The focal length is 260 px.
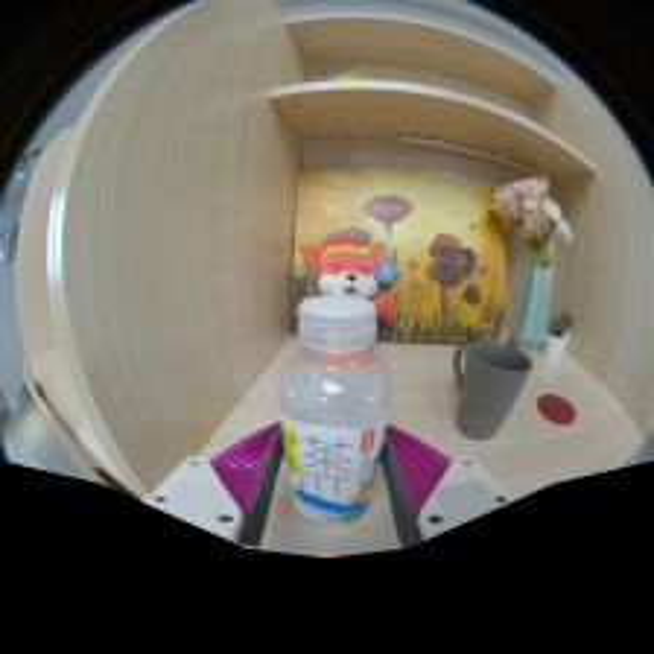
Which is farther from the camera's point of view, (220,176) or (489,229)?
(489,229)

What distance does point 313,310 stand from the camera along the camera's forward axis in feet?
0.41

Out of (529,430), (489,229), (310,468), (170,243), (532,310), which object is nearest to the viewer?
(310,468)

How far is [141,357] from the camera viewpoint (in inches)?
6.56

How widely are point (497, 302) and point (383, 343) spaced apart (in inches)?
11.49

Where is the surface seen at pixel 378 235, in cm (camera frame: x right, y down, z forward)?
(10.9, -19.7, 52.2)

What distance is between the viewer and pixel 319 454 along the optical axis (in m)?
0.13

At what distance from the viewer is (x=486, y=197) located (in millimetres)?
471

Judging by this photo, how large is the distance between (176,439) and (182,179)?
25.6 centimetres

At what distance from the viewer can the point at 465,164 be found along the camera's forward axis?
1.597 ft

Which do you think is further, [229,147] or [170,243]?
[229,147]

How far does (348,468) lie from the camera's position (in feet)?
0.43

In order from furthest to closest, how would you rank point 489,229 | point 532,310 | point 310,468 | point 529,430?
point 489,229, point 532,310, point 529,430, point 310,468

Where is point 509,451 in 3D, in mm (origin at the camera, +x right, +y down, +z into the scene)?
(218, 150, 217)

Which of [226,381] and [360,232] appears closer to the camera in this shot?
[226,381]

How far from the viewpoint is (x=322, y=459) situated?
0.13 m

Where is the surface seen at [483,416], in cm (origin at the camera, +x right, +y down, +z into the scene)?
(17.4, 10.1, 23.4)

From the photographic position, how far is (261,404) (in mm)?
338

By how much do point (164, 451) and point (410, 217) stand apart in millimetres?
589

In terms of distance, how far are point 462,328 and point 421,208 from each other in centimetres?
28.3

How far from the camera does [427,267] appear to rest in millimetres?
512

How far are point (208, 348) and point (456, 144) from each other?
27.01 inches

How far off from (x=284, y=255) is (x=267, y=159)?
204mm
